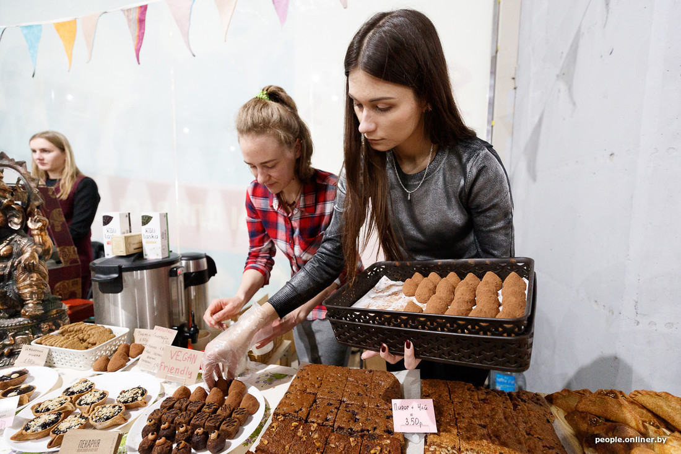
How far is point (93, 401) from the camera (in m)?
1.236
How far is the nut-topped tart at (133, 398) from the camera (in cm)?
125.8
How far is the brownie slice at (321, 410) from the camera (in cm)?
117.3
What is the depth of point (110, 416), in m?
1.151
